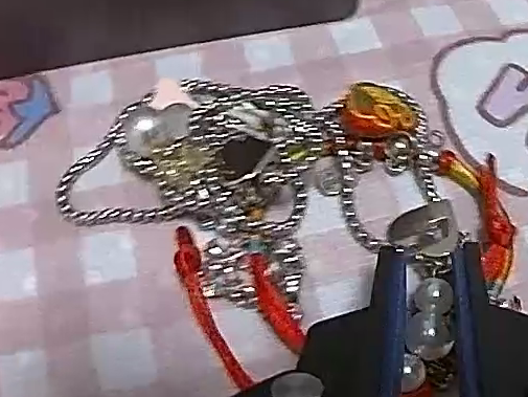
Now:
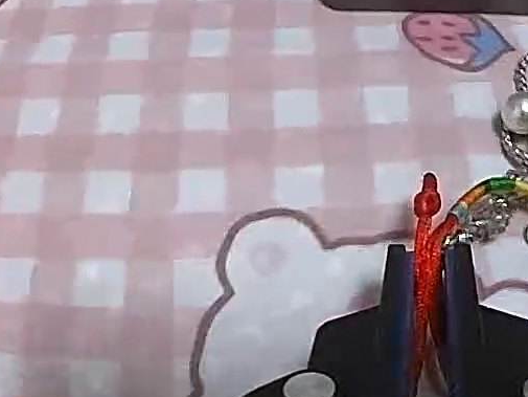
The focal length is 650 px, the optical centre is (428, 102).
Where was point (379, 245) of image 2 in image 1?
out of view
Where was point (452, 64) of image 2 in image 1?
out of view
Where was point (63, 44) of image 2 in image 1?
out of view
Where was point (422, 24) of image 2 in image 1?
out of view
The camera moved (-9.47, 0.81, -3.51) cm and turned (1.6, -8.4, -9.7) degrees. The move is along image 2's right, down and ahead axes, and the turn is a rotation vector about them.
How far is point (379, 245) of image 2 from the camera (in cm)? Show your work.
In image 1: out of view, so can't triangulate
Depth ≈ 14.7 cm
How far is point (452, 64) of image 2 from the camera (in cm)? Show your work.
In image 1: out of view, so can't triangulate
Depth ≈ 18.3 cm
